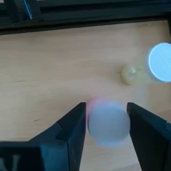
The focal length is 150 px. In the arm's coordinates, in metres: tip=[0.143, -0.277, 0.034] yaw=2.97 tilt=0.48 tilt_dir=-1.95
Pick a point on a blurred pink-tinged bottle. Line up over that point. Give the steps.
Blurred pink-tinged bottle: at (107, 124)
Spot straight below the gripper: (107, 111)
Gap right in the picture ≈ -0.003 m
Gap up in the picture ≈ -0.008 m
Picture right, in the arm's axes = (cos(yaw), sin(yaw)) = (cos(2.97), sin(2.97)) = (-0.985, 0.171)
Picture up, in the arm's axes = (-sin(yaw), cos(yaw)) = (-0.171, -0.985)
Move = gap right × picture right + gap up × picture up = -0.003 × (-0.985, 0.171) + (-0.008) × (-0.171, -0.985) = (0.004, 0.007) m
New position = tip + move = (0.143, -0.277) + (0.004, 0.007) = (0.147, -0.270) m
Length of the move = √(0.004² + 0.007²) = 0.008 m
Already lined up (within 0.02 m)? 0.008 < 0.02, so yes
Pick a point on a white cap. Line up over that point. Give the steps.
White cap: at (165, 62)
Spot straight below the gripper: (107, 111)
Gap right in the picture ≈ 0.037 m
Gap up in the picture ≈ 0.033 m
Picture right, in the arm's axes = (cos(yaw), sin(yaw)) = (cos(2.97), sin(2.97)) = (-0.985, 0.171)
Picture up, in the arm's axes = (-sin(yaw), cos(yaw)) = (-0.171, -0.985)
Move = gap right × picture right + gap up × picture up = 0.037 × (-0.985, 0.171) + 0.033 × (-0.171, -0.985) = (-0.042, -0.026) m
New position = tip + move = (0.143, -0.277) + (-0.042, -0.026) = (0.101, -0.303) m
Length of the move = √((-0.042)² + (-0.026)²) = 0.049 m
Already lined up (within 0.02 m)? 0.049 ≥ 0.02, so no
